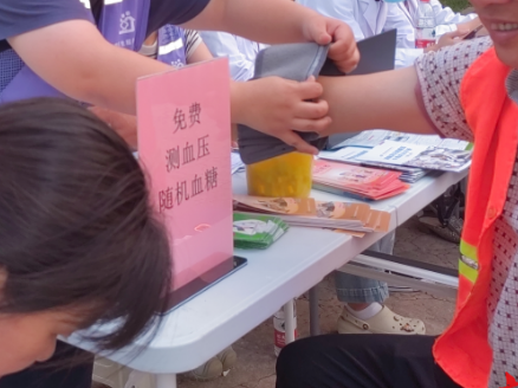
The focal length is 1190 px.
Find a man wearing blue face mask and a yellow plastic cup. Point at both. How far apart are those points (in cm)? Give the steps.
Man wearing blue face mask: at (374, 12), depth ≈ 334.8 cm
Yellow plastic cup: at (282, 176), depth ≈ 200.2 cm
Gap in the image plane ≈ 59.6 cm
Depth gap = 334.8 − 200.2 = 134.6 cm
Distance = √(gap in the image plane² + depth gap²) = √(59.6² + 134.6²) = 147.2 cm
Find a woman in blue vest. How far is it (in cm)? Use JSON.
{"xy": [94, 11], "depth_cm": 196.0}
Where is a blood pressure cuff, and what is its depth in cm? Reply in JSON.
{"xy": [302, 71], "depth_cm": 191.4}
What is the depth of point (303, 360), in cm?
190.1
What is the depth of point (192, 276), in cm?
172.2
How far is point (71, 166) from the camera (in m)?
1.27
